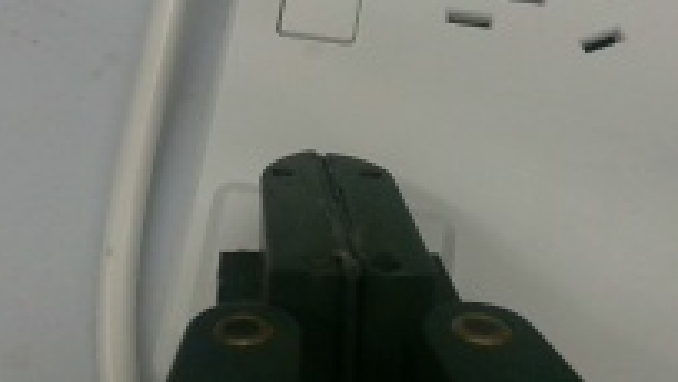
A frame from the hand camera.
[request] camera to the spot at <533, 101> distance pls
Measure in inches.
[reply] 4.9
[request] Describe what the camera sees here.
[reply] A closed dark gripper reaches up from the bottom of the view over a flat white panel that has small dark slots and a square outline near the top. A thick white cable runs along the left side, on a plain greyish surface.
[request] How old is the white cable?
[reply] Can't tell from the photo.
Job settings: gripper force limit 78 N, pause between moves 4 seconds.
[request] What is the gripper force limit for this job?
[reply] 78 N.
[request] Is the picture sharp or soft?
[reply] It is rather soft and low in detail, with slightly blurred edges.
